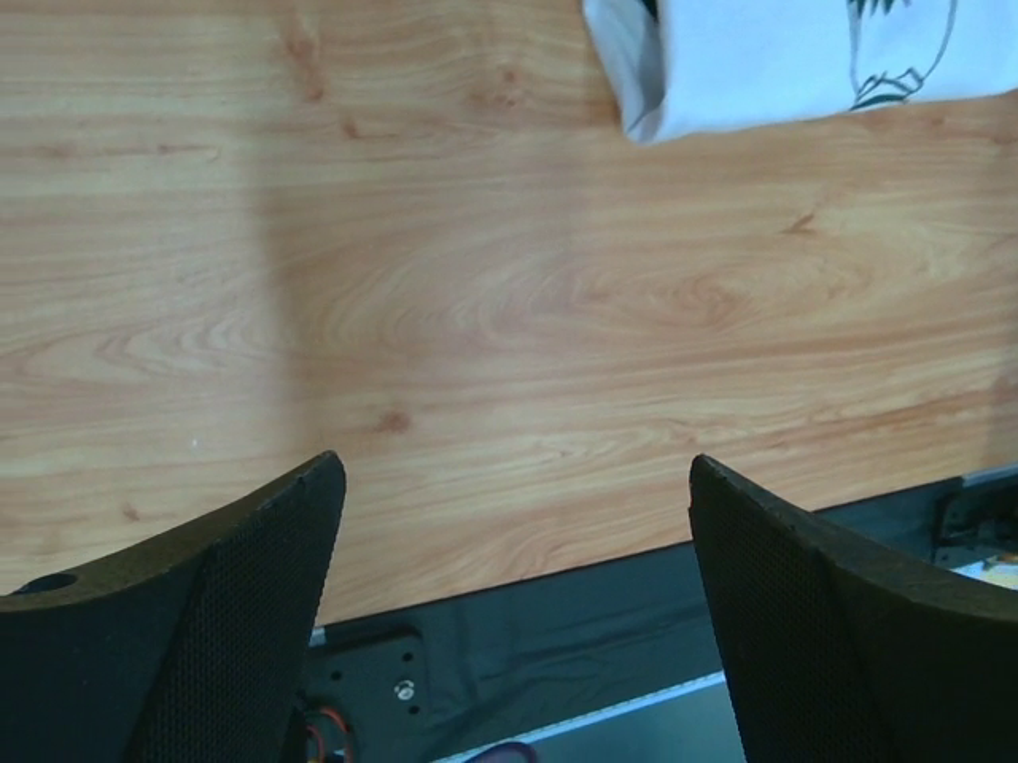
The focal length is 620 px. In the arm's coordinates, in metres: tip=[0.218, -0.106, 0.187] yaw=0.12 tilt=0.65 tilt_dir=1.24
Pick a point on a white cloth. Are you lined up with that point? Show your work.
White cloth: at (719, 64)
Spot straight below the gripper: (405, 332)
Error right in the picture ≈ 0.159 m
Error up in the picture ≈ 0.131 m
Picture right, in the arm's axes = (cos(yaw), sin(yaw)) = (cos(0.12), sin(0.12)) = (0.993, 0.120)
Picture up, in the arm's axes = (-sin(yaw), cos(yaw)) = (-0.120, 0.993)
Move = error right · picture right + error up · picture up = 0.159 · (0.993, 0.120) + 0.131 · (-0.120, 0.993) = (0.142, 0.149) m
Goal = tip + move = (0.218, -0.106) + (0.142, 0.149) = (0.360, 0.043) m
Distance to move = √(0.142² + 0.149²) = 0.206 m
Lined up (within 0.02 m)? 0.206 ≥ 0.02, so no
